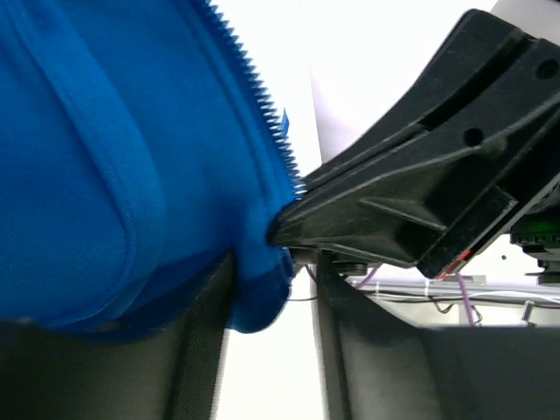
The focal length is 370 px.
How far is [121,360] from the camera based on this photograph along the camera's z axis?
64 millimetres

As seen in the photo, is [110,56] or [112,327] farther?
[110,56]

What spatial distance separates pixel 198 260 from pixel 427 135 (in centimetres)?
9.7

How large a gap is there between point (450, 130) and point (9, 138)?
153 mm

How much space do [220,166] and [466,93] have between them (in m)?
0.099

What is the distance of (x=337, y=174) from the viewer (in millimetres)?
138

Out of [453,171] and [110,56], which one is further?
[453,171]

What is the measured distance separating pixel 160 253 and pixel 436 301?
787 millimetres

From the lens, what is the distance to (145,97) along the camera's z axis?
111 mm

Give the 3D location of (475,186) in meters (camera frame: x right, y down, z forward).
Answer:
(0.080, -0.010, 0.150)

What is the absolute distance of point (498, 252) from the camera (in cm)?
72.5

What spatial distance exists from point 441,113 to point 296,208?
0.069 m

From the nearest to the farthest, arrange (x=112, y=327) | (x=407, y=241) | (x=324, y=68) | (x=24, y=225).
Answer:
(x=112, y=327)
(x=24, y=225)
(x=407, y=241)
(x=324, y=68)

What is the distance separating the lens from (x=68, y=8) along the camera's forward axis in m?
0.105

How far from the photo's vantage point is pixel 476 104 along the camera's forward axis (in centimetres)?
13.6

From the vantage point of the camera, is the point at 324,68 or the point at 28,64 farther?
the point at 324,68

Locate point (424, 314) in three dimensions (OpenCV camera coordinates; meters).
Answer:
(0.325, 0.235, 0.826)

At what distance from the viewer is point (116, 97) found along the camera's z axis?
11.2cm

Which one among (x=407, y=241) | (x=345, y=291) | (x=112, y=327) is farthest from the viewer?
(x=407, y=241)

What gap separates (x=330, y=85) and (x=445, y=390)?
0.732 meters

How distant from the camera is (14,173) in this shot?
0.127 meters

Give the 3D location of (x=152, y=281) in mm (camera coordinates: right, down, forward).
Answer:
(-47, 26, 137)

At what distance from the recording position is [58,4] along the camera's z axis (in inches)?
4.12
